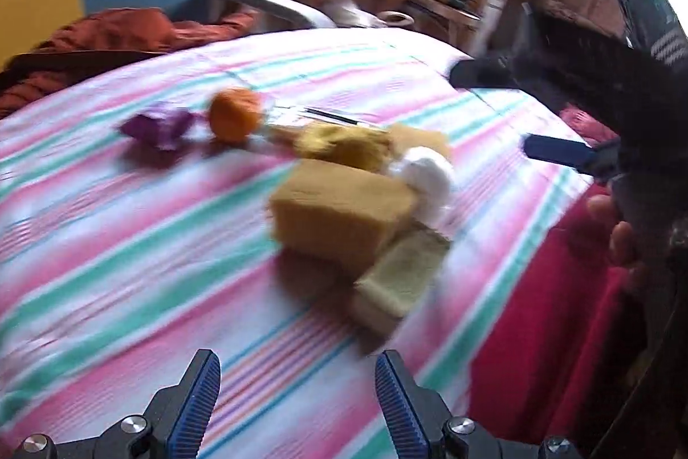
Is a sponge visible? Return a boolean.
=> true
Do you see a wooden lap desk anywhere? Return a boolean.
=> false
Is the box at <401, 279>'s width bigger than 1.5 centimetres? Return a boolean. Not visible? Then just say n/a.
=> true
